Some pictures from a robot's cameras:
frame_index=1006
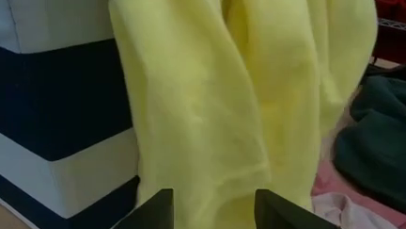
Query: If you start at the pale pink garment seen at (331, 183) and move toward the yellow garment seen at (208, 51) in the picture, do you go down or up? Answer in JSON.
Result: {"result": "up"}
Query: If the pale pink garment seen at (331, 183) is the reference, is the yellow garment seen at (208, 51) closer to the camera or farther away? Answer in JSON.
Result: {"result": "closer"}
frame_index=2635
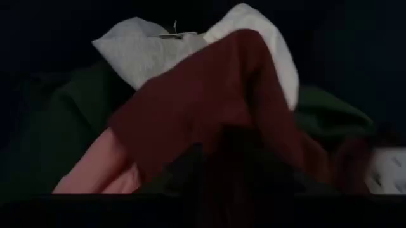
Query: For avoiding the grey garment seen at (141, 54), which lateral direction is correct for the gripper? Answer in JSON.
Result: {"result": "right"}
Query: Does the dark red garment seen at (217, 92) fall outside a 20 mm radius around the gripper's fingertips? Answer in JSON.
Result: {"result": true}
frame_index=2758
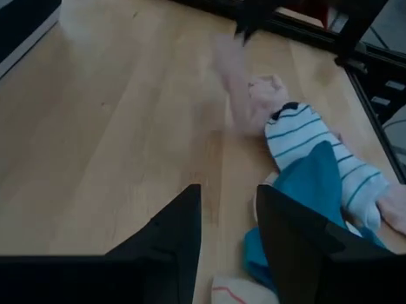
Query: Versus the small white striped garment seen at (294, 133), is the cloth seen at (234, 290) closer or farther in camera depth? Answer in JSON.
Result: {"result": "closer"}
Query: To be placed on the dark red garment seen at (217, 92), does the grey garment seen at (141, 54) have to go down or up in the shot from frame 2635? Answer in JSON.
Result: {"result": "down"}
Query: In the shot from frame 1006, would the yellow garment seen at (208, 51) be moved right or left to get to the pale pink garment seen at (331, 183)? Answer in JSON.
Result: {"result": "right"}
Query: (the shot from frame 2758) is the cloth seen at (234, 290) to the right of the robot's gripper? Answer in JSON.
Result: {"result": true}
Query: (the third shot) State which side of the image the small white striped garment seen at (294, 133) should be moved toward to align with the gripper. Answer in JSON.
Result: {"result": "left"}
